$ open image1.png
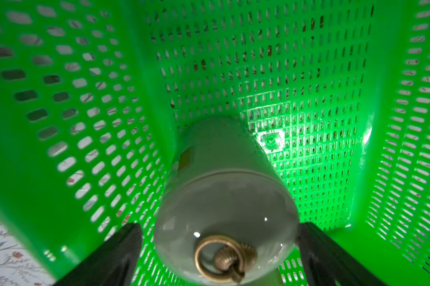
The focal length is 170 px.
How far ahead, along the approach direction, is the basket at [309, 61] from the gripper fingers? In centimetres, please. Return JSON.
{"result_cm": 8.6}
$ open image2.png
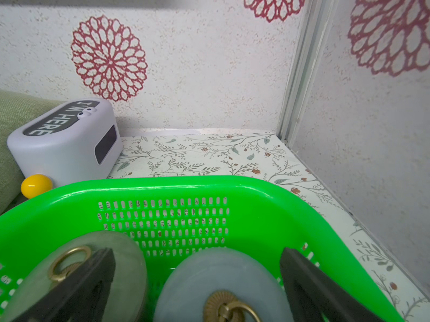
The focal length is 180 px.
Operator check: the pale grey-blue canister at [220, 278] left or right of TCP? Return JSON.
{"result": "right"}
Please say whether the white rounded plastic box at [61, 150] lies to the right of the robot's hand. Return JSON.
{"result": false}
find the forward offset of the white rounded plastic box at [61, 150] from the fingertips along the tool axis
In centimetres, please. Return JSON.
{"result_cm": 15.3}
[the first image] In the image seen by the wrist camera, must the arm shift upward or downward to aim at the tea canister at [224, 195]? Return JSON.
{"result": "up"}
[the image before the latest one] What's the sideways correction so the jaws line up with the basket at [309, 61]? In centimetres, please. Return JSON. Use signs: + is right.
{"right_cm": 6.8}
